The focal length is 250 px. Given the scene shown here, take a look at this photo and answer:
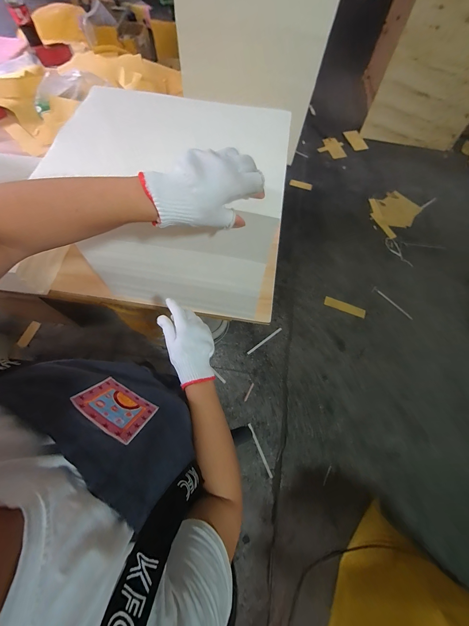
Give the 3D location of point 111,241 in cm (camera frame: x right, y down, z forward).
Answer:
(-22.5, -13.1, 45.8)

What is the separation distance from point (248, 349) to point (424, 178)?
6.661 feet

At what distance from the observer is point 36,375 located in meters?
0.27

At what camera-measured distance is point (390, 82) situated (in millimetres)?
1978

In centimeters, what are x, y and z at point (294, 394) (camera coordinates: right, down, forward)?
(32.8, 44.8, 138.2)

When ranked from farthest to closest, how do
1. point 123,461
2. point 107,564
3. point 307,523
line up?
point 307,523 > point 123,461 > point 107,564

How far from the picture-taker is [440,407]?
1.29 meters

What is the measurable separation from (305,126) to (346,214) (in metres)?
1.02

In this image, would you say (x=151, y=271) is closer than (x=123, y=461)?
No

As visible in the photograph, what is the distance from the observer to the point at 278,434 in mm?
1251

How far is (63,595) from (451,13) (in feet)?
9.86

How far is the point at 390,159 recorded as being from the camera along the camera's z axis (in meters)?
2.14

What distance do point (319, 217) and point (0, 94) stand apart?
1786mm

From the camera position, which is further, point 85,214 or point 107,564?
point 85,214

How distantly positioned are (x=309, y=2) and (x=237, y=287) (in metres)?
0.66

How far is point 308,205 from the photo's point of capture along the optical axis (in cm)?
193.9

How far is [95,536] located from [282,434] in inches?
47.64

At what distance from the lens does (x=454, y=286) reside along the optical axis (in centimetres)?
163.8

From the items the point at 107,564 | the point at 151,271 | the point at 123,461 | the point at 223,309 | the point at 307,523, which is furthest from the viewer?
the point at 307,523

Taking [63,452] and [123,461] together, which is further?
[123,461]

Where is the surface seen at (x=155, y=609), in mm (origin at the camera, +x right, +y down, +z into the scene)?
(-56, 211, 179)

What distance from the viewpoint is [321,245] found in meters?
1.74

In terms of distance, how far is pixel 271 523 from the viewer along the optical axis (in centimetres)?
116.9
